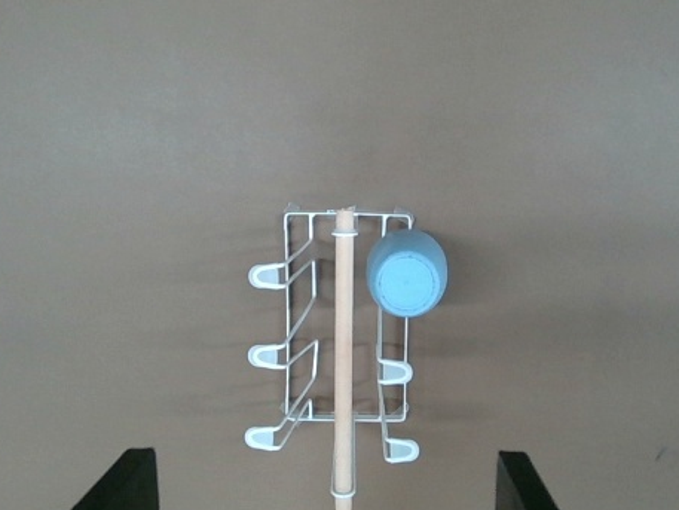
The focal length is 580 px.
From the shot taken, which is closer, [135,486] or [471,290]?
[135,486]

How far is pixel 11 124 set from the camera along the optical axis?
1.998 feet

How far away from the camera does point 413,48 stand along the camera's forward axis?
0.582 meters

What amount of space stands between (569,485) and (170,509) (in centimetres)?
45.9

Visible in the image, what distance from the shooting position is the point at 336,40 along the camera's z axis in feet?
1.918

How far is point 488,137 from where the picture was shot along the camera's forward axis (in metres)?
0.591

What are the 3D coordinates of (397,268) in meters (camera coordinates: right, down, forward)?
(0.046, 0.011, 0.453)

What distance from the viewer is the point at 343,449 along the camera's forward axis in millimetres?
459

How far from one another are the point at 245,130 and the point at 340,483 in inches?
14.05

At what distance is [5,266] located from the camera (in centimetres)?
63.0

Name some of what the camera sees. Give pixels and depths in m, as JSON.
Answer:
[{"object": "cup", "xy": [409, 274], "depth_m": 0.453}]

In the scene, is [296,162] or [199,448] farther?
[199,448]

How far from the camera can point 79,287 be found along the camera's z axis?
0.630m

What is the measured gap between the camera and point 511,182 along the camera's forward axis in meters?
0.596

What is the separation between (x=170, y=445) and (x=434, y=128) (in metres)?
0.453

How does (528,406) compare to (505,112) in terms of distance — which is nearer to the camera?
(505,112)

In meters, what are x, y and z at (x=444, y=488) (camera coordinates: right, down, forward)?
(0.120, 0.266, 0.645)

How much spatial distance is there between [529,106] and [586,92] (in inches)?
2.33
